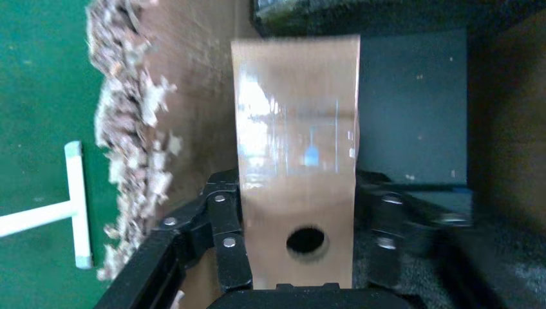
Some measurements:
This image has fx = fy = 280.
Looking at this photo, what's the depth of the spot at (16, 177)?
1: 19.0 cm
2: 26.7 cm
3: 37.5 cm
4: 13.5 cm
3
Which is the far one, the spot at (110, 205) or the spot at (404, 51)?
1: the spot at (110, 205)
2: the spot at (404, 51)
1
Between the spot at (378, 64) and the spot at (404, 51), what's the distance?
1: 5.4 cm
2: 7.6 cm
3: 3.8 cm
4: 2.7 cm
4
Which is the far one, the spot at (13, 139) or the spot at (378, 64)?
1: the spot at (378, 64)
2: the spot at (13, 139)
2
From the spot at (110, 205), how far is the spot at (415, 103)?
1: 27.0 cm
2: 53.1 cm
3: 19.2 cm
4: 37.9 cm
4
How far from the camera would you say the spot at (415, 103) is?
1: 114.4 cm
2: 57.1 cm
3: 14.3 cm
4: 28.5 cm
4
What's the camera depth reading for the spot at (64, 139)?
1: 129.3 cm
2: 18.3 cm
3: 67.3 cm
4: 35.1 cm
4
